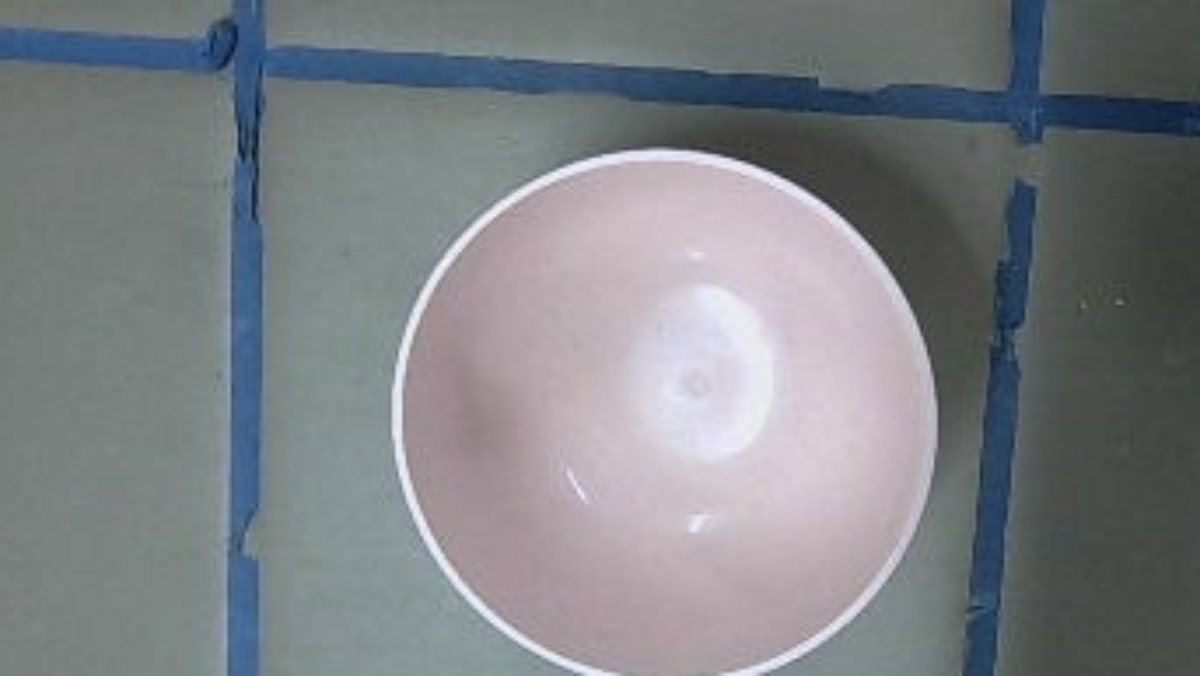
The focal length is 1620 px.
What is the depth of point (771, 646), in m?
0.464
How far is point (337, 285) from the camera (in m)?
0.509
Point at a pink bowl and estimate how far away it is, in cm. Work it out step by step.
Pixel: (669, 401)
Edges: (393, 420), (935, 420)
Span in pixels = 935 - 393 = 542 px
Real span ≈ 15.4 cm
Depth = focal length × real span / span in pixels = 1620 × 15.4 / 542 = 46.0 cm
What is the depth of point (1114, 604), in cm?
51.1
